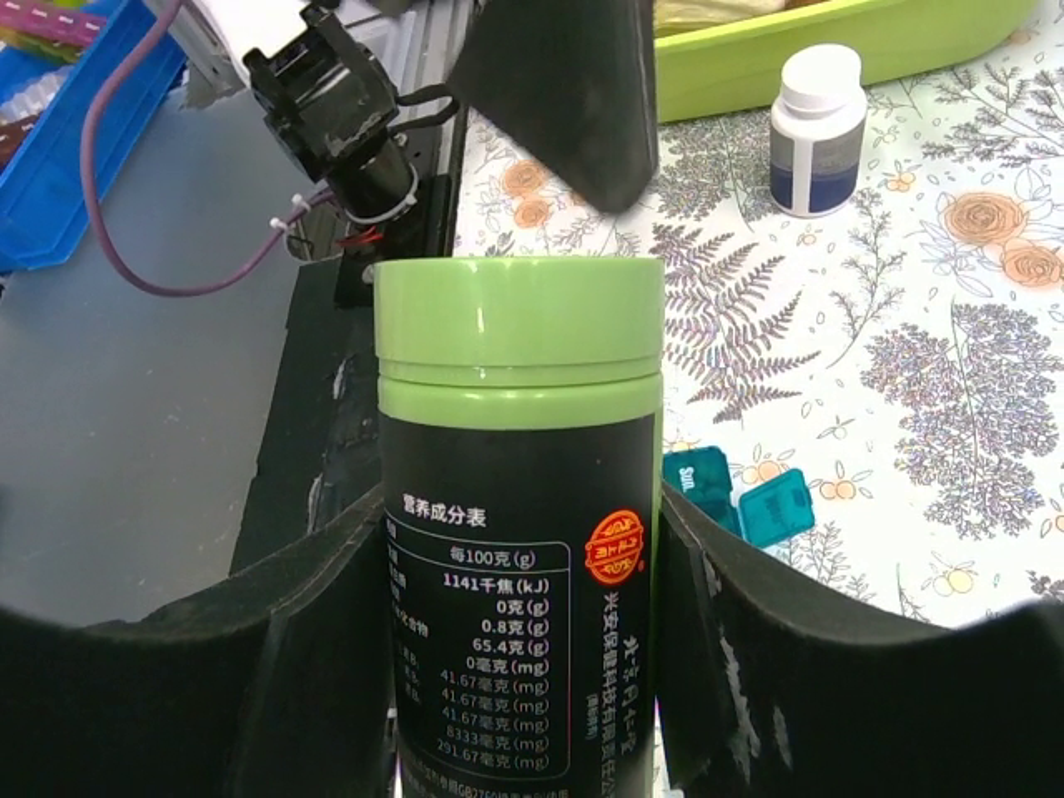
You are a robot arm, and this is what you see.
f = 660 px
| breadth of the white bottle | 5 cm |
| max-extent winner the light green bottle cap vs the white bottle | the white bottle |
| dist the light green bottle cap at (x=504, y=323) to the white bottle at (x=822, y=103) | 33 cm |
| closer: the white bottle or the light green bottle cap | the light green bottle cap |
